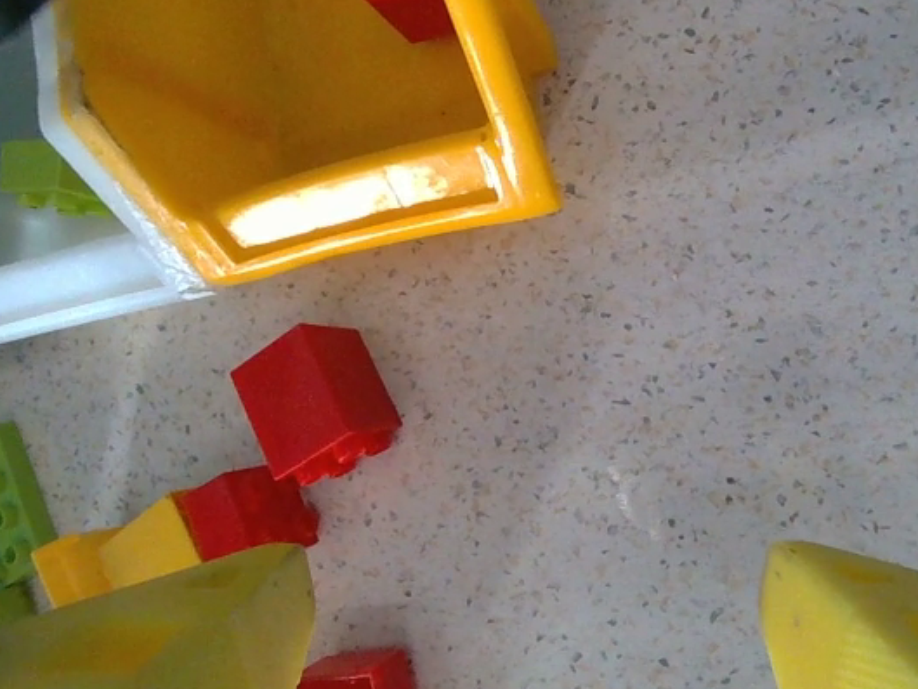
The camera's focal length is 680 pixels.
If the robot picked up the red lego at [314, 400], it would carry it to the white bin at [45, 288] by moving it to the left in the frame.
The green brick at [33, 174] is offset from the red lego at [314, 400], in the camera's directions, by 4.7 inches to the left, 3.1 inches up and 1.8 inches forward.
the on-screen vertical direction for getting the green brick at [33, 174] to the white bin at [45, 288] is down
